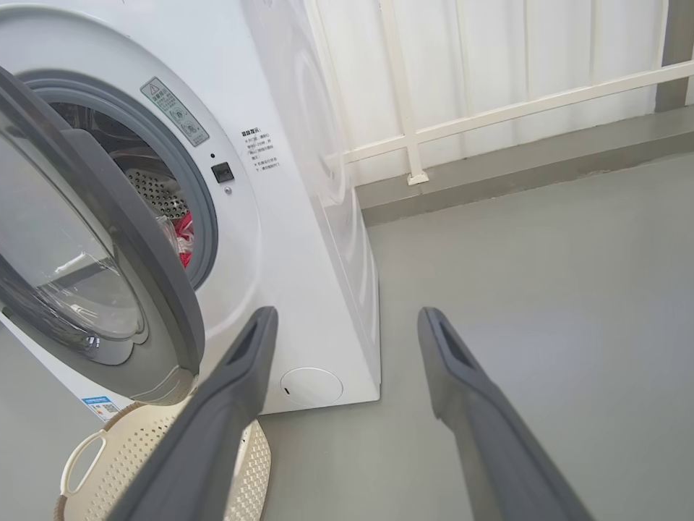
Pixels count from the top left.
Pixel 442,140 appears at a camera distance of 120 centimeters.
The gasket at 203,216 is at a depth of 44 centimeters.
Pixel 423,215 sits 116 centimeters from the camera.
From where the picture was taken, pixel 672,268 is about 67 centimeters away.
